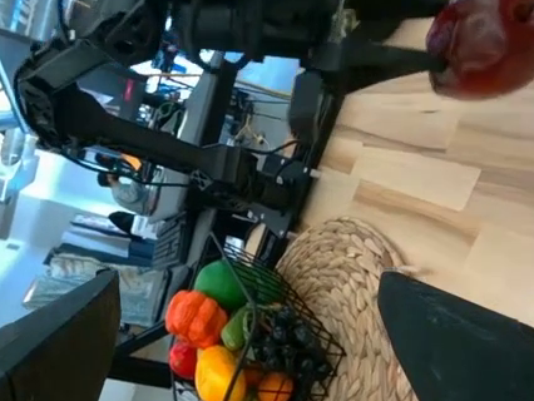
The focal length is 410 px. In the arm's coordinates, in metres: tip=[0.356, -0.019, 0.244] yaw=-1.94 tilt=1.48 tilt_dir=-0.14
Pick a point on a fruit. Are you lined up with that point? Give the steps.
Fruit: at (500, 28)
Going straight down, the gripper lands: right of the image
Error right in the image ≈ 0.090 m (as if seen from straight overhead; perspective puts the point's pixel left of the landing spot)
Error up in the image ≈ 0.201 m
Image right, in the arm's axes = (cos(yaw), sin(yaw)) = (cos(-1.94), sin(-1.94)) = (-0.361, -0.933)
Image up, in the arm's axes = (-sin(yaw), cos(yaw)) = (0.933, -0.361)
Move = error right · image right + error up · image up = 0.090 · (-0.361, -0.933) + 0.201 · (0.933, -0.361) = (0.155, -0.157) m
New position = tip + move = (0.356, -0.019) + (0.155, -0.157) = (0.511, -0.176) m
Length of the move = √(0.155² + (-0.157)²) = 0.221 m
Lined up (within 0.02 m)? 0.221 ≥ 0.02, so no
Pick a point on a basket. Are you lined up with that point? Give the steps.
Basket: at (291, 350)
Going straight down, the gripper lands: right of the image
Error right in the image ≈ -0.227 m
Error up in the image ≈ 0.185 m
Image right, in the arm's axes = (cos(yaw), sin(yaw)) = (cos(-1.94), sin(-1.94)) = (-0.361, -0.933)
Image up, in the arm's axes = (-sin(yaw), cos(yaw)) = (0.933, -0.361)
Move = error right · image right + error up · image up = -0.227 · (-0.361, -0.933) + 0.185 · (0.933, -0.361) = (0.255, 0.145) m
New position = tip + move = (0.356, -0.019) + (0.255, 0.145) = (0.611, 0.126) m
Length of the move = √(0.255² + 0.145²) = 0.293 m
Lined up (within 0.02 m)? 0.293 ≥ 0.02, so no
